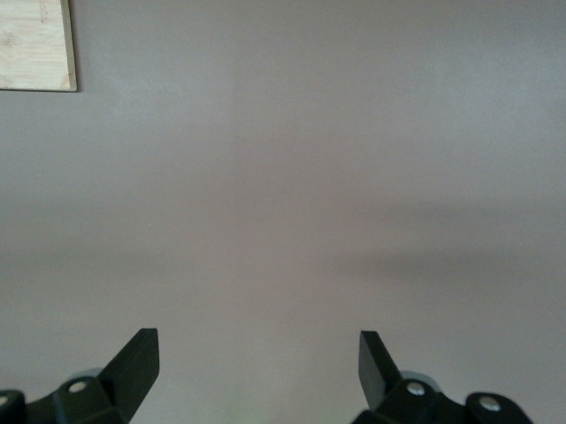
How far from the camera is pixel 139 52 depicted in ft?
1.61

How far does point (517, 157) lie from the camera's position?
50.8cm

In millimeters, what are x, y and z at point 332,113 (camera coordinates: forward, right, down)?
(503, 70, -147)

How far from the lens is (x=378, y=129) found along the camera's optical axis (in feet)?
1.66

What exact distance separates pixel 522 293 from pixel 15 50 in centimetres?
85.8

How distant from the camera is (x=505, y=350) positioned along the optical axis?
58.2 centimetres

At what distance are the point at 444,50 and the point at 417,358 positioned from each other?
0.49 meters

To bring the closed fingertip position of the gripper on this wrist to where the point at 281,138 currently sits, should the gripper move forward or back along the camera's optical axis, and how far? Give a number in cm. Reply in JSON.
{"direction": "forward", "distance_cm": 35.0}

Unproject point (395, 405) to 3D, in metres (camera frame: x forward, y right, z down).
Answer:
(0.097, 0.032, 0.055)

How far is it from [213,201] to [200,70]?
196 mm

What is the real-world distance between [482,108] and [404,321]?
35.6cm

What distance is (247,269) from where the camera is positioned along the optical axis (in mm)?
564

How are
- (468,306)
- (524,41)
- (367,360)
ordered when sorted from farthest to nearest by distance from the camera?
(468,306), (524,41), (367,360)

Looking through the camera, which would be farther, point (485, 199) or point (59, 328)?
point (59, 328)

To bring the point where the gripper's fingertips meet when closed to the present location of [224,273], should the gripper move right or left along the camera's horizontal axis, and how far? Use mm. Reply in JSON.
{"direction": "left", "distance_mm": 90}

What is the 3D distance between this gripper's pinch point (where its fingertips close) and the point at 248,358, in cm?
48.4

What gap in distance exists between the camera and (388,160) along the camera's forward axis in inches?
20.31

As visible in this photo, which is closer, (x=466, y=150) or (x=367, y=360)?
(x=367, y=360)

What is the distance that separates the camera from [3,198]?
55.0 centimetres

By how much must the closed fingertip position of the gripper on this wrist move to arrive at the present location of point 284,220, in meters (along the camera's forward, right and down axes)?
(0.379, 0.009, -0.049)

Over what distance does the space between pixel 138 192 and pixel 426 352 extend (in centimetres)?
55.4

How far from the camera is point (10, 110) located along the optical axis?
1.696 feet

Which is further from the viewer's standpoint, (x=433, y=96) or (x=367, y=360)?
(x=433, y=96)

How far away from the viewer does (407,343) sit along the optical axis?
585mm

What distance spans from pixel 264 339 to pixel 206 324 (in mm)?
104

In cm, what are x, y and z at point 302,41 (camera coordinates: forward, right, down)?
(48.1, 2.4, -24.3)

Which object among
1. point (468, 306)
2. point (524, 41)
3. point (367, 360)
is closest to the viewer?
point (367, 360)
